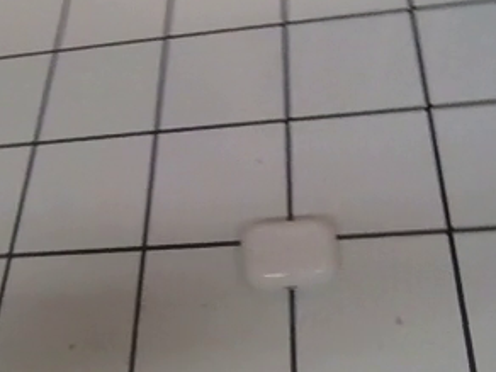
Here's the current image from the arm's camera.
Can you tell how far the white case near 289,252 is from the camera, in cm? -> Roughly 41.8 centimetres.
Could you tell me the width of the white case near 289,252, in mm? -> I'd estimate 61 millimetres.
